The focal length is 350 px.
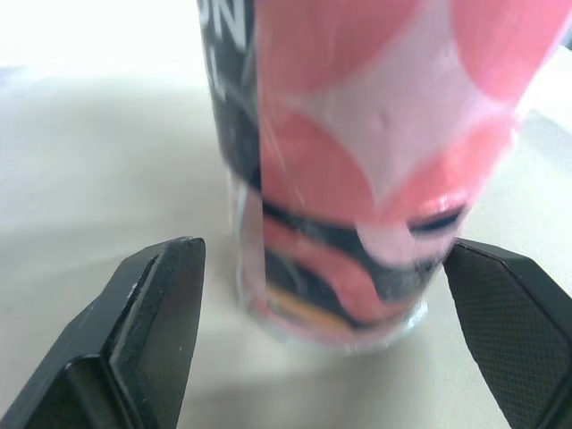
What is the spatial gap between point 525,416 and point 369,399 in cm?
3.3

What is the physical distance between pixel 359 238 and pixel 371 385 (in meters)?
0.049

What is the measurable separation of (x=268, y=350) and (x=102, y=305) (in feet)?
0.157

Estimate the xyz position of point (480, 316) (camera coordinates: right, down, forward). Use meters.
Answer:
(0.044, 0.023, 0.080)

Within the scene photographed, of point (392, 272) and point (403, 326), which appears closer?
point (392, 272)

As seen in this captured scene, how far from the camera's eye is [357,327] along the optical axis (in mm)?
88

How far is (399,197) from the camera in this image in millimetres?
55

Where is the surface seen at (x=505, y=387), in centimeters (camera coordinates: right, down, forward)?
(4.5, 3.5, 7.1)

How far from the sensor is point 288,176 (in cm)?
5.7

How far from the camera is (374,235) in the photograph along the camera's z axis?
61mm

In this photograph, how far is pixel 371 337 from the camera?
0.301 ft

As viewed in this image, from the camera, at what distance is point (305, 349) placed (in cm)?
9.5

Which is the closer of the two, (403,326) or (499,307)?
(499,307)

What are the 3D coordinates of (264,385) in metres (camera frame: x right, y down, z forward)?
(-0.006, 0.043, 0.089)

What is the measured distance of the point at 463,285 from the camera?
8.6 centimetres

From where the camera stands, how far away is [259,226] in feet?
0.214

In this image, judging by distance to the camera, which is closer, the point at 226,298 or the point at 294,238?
the point at 294,238

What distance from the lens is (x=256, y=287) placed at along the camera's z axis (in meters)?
0.072

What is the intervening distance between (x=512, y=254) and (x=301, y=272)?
47mm

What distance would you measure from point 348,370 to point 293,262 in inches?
1.64

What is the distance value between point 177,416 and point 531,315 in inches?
2.85
